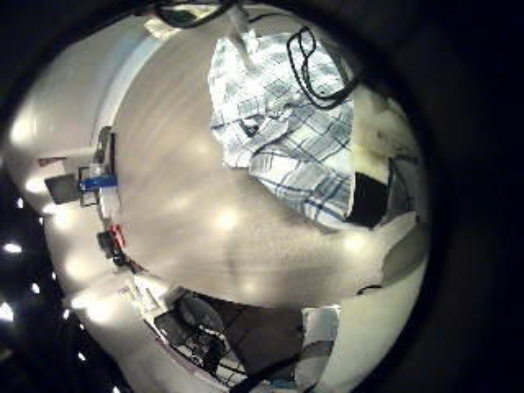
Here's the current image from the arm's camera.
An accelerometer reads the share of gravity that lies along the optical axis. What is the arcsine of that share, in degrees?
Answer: 77
